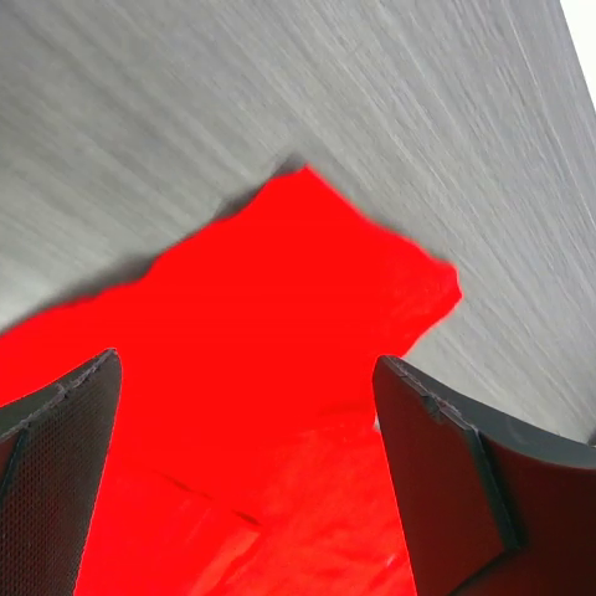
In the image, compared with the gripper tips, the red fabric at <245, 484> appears lower.
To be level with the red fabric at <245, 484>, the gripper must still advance 0.9 in.
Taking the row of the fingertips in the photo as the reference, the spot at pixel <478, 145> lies above it.
